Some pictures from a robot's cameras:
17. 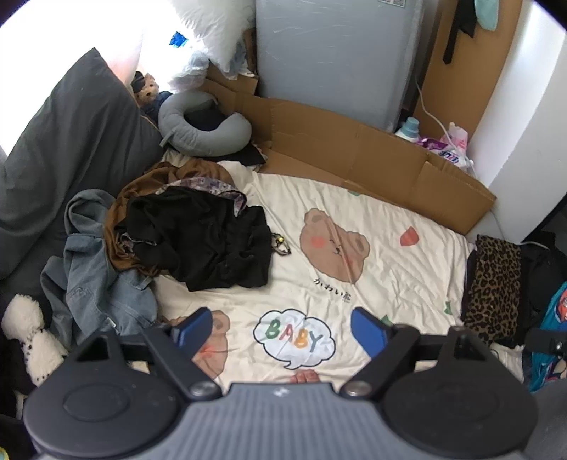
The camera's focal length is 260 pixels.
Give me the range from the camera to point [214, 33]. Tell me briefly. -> Point [214, 33] is at a depth of 532mm.
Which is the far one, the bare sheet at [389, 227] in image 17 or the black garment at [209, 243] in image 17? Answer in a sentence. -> Given the bare sheet at [389, 227] in image 17 and the black garment at [209, 243] in image 17, the farther one from the lens is the bare sheet.
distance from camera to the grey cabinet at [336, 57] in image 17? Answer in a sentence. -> The grey cabinet at [336, 57] in image 17 appears at a camera distance of 611mm.
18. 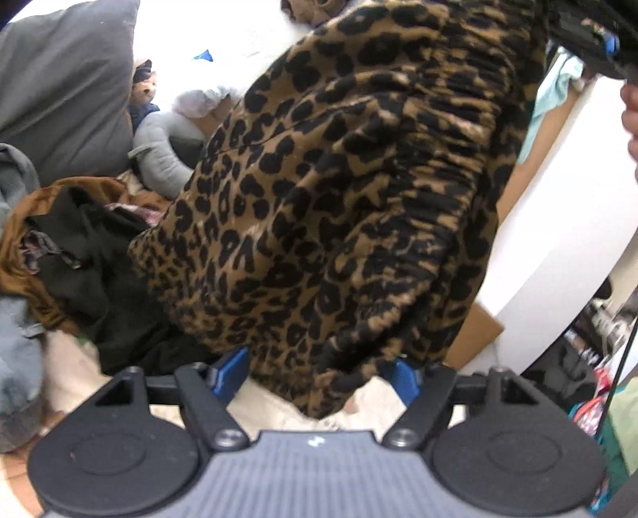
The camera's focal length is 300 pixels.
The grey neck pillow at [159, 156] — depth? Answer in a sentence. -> The distance between the lens and the grey neck pillow at [159, 156] is 500mm.
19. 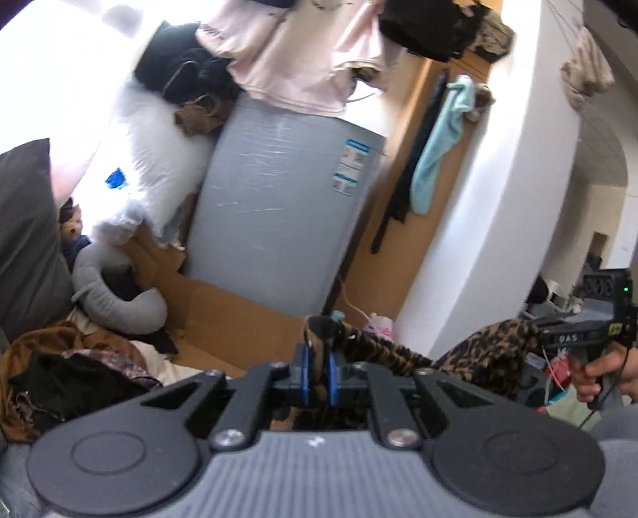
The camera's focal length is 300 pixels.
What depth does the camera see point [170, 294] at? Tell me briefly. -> The distance between the lens and point [170, 294] is 758mm.
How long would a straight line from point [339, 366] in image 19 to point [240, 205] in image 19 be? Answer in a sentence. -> Between point [339, 366] in image 19 and point [240, 205] in image 19, the distance is 698mm.
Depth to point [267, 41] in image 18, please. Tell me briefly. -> Point [267, 41] in image 18 is at a depth of 541mm.
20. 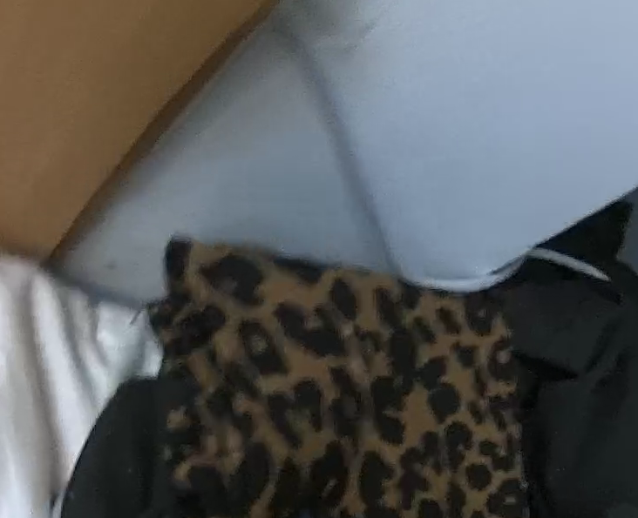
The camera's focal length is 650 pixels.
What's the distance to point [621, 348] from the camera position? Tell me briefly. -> Along the camera's viewing axis, point [621, 348] is 325mm out.
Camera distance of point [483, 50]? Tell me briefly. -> The image puts point [483, 50] at a depth of 199mm.
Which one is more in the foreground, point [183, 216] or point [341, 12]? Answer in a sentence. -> In the depth comparison of point [183, 216] and point [341, 12], the closer one is point [341, 12].
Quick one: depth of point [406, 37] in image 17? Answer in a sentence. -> The estimated depth of point [406, 37] in image 17 from the camera is 464mm.
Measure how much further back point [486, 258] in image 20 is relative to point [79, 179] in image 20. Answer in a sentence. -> The distance from the camera to point [486, 258] in image 20 exceeds that to point [79, 179] in image 20 by 54mm.
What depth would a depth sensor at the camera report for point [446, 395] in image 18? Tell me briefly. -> Point [446, 395] in image 18 is at a depth of 73mm.
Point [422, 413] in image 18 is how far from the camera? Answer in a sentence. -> Point [422, 413] in image 18 has a depth from the camera of 65mm.
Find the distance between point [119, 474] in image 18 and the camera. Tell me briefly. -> Measured from the camera, point [119, 474] in image 18 is 37mm away.
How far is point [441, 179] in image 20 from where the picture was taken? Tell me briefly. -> Point [441, 179] in image 20 appears at a camera distance of 242mm.
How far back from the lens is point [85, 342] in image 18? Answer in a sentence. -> Seen from the camera, point [85, 342] in image 18 lies at a depth of 262mm.
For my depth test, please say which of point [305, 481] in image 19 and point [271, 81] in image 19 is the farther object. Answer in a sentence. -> Of point [305, 481] in image 19 and point [271, 81] in image 19, the one with the larger depth is point [271, 81] in image 19.
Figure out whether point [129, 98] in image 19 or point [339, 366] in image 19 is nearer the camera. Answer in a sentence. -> Of point [339, 366] in image 19 and point [129, 98] in image 19, nearest the camera position is point [339, 366] in image 19.
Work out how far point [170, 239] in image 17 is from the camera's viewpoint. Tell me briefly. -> The depth at point [170, 239] in image 17 is 559mm.
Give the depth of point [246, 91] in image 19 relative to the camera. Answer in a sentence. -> Seen from the camera, point [246, 91] in image 19 lies at a depth of 639mm.
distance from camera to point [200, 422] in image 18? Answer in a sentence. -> The z-distance from the camera to point [200, 422] in image 18 is 62mm.
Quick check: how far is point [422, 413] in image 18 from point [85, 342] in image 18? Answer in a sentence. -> Going straight from point [422, 413] in image 18 to point [85, 342] in image 18 covers 362mm.
